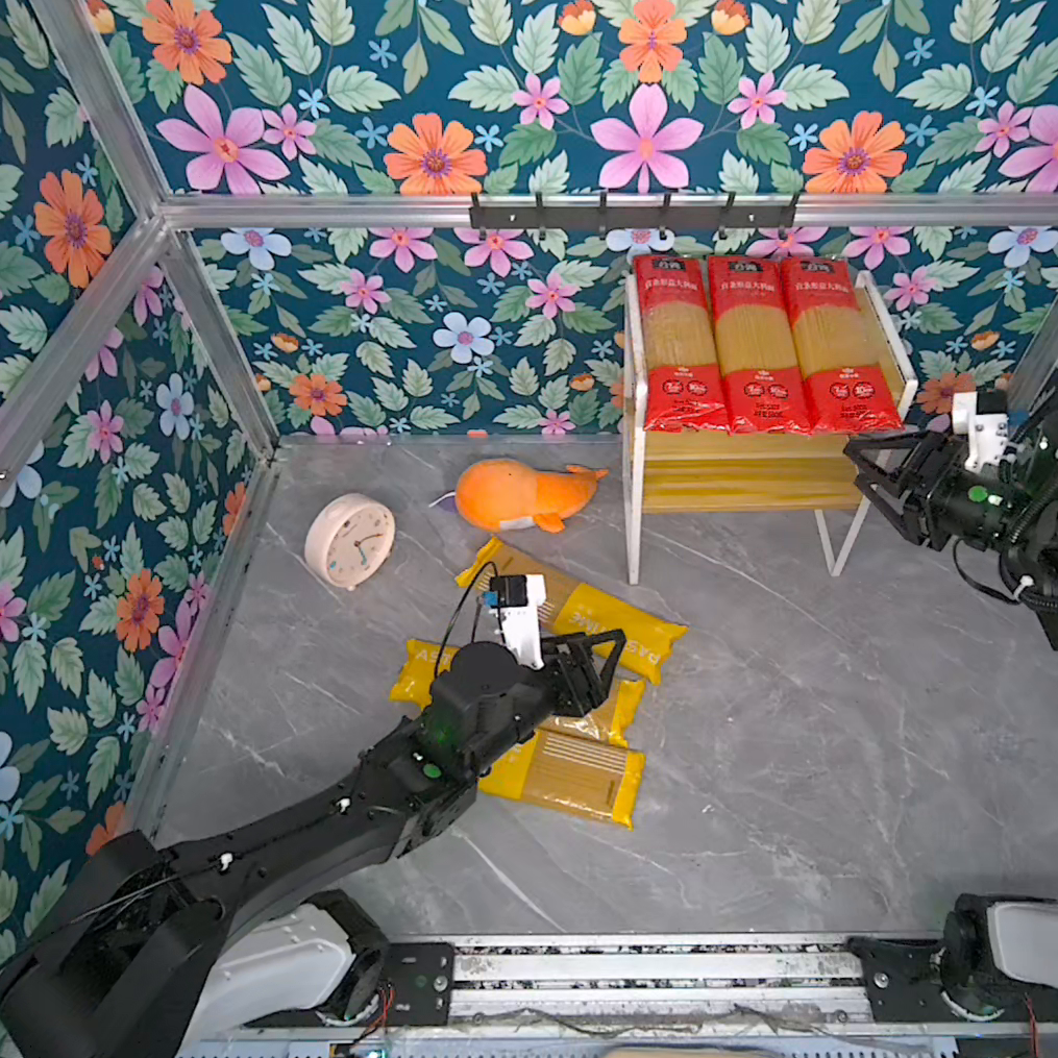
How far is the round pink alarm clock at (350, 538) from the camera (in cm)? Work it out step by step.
Actual span ≈ 12.6 cm
Edges: (317, 571), (384, 504)
Span in the image = √((384 - 317)² + (571 - 504)²) = 95 px
Focal length ≈ 760 px
Distance = focal length · actual span / span in the image = 760 · 12.6 / 95 = 100.8 cm
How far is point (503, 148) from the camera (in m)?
0.904
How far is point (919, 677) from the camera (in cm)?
97.0
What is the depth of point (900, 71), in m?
0.835
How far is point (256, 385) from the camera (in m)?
1.191
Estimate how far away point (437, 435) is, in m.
1.262
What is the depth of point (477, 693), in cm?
61.4
